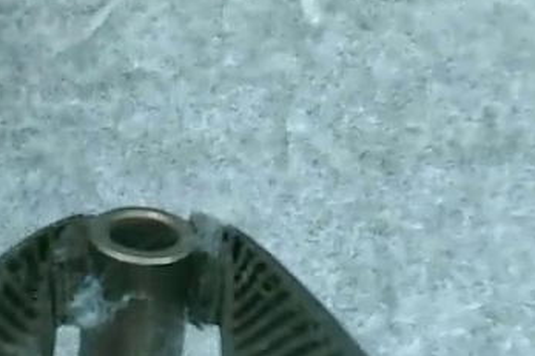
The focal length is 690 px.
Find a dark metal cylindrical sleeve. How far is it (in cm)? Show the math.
Position in the image: (137, 284)
Edges: (84, 314), (183, 327)
Size in pixels = √((183 − 84)² + (327 − 314)²) = 100 px
Actual size ≈ 1.7 cm
Distance from the camera = focal length × actual size / size in pixels = 690 × 1.7 / 100 = 11.7 cm
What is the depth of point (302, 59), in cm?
17.6
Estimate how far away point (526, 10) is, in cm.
17.5
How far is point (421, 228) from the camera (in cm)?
17.1
